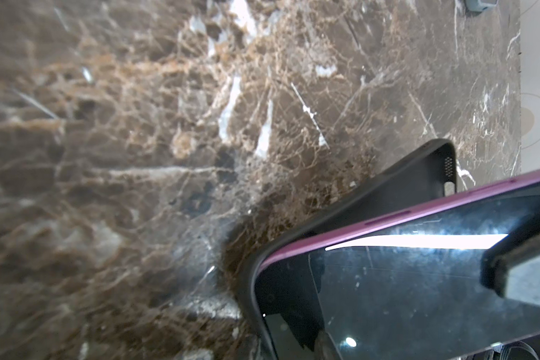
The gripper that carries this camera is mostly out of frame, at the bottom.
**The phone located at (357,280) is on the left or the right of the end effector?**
right

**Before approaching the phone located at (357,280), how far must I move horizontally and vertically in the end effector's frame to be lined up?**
0.028 m to the right; 0.025 m up

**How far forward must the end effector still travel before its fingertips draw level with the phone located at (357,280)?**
about 0.008 m

